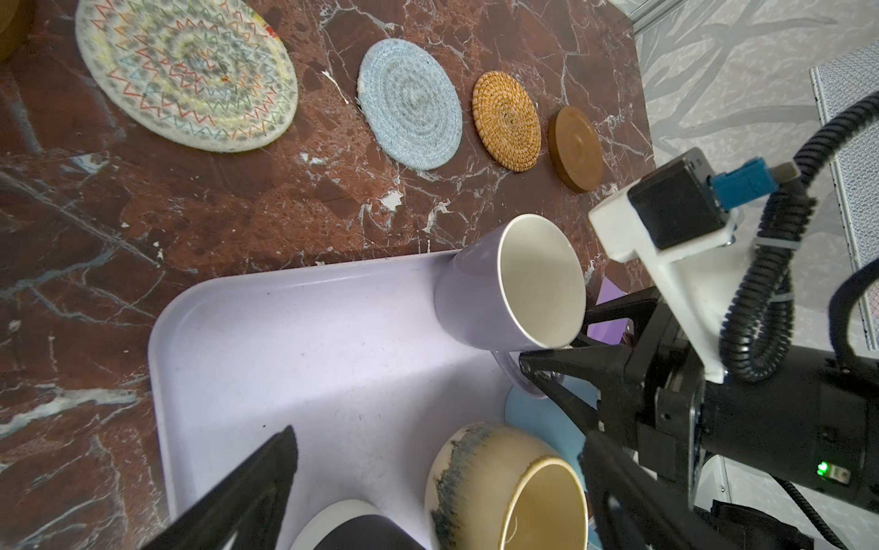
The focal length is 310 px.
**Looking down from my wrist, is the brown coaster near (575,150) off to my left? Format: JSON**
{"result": false}

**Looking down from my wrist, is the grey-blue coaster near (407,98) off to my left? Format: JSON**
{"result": true}

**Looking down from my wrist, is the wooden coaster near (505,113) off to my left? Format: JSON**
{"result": false}

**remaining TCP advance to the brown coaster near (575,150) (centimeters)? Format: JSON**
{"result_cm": 37.0}

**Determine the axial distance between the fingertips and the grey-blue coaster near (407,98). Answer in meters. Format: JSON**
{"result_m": 0.245}

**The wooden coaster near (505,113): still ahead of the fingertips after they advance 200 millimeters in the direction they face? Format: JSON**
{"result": true}

